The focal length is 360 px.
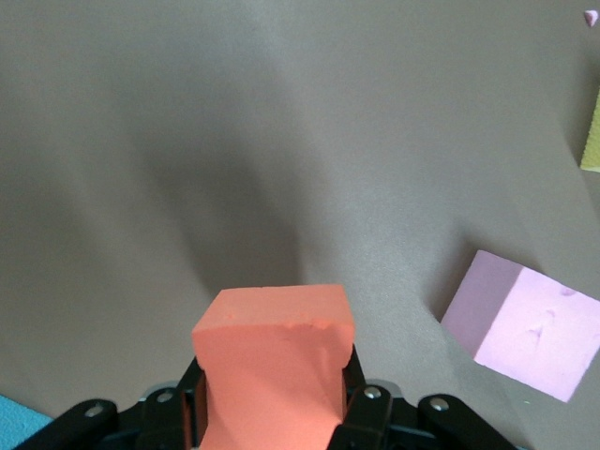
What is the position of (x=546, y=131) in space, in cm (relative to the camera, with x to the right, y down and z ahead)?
(17.0, -6.6, 25.0)

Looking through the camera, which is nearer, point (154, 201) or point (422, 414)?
point (422, 414)

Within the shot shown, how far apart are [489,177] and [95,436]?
0.262 metres

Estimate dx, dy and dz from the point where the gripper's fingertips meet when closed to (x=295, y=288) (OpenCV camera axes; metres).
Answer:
(0.008, -0.031, 0.005)

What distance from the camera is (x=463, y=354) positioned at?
266 millimetres

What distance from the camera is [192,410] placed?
0.119 m

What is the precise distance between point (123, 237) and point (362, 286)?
179 mm

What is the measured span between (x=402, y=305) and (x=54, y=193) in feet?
0.883

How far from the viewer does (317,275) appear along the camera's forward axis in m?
0.264

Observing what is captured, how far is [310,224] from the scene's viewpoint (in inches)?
10.29

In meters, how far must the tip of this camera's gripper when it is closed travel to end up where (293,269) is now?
0.104

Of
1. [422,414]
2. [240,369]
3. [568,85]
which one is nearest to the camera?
[422,414]

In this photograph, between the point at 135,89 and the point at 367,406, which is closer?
the point at 367,406

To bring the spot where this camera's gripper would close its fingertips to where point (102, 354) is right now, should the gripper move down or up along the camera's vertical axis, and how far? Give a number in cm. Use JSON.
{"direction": "down", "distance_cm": 3.8}

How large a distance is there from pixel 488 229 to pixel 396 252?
0.223 ft

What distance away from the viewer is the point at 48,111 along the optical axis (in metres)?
0.262

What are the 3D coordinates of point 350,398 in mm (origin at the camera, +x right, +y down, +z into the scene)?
(16, 57, 119)

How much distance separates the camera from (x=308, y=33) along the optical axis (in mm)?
251

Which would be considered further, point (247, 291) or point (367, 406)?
point (247, 291)

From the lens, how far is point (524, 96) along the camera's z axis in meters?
0.249

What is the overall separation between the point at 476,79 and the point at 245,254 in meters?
0.204

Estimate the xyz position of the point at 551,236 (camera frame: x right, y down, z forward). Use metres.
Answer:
(0.178, 0.007, 0.256)

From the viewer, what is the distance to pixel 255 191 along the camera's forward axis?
26.1 centimetres

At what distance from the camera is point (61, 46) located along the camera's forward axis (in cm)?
25.7

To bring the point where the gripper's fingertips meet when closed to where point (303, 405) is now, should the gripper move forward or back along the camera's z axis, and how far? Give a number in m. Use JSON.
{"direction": "back", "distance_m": 0.026}

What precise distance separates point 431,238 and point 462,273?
0.034 m

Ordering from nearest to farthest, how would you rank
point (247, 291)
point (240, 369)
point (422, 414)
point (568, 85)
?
point (422, 414) → point (240, 369) → point (247, 291) → point (568, 85)
